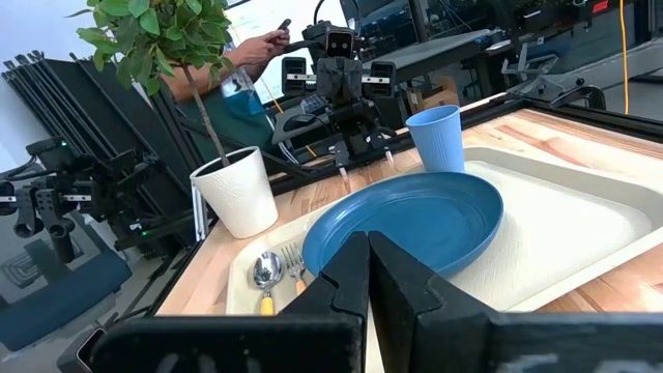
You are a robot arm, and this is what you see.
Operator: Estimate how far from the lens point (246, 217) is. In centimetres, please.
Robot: 60.9 centimetres
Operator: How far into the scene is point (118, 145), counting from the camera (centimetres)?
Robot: 267.7 centimetres
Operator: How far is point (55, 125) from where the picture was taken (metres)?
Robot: 2.512 metres
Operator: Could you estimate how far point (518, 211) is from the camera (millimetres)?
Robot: 407 millimetres
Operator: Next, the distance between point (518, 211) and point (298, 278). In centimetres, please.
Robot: 28.8 centimetres
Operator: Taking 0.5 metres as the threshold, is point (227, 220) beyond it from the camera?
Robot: Yes
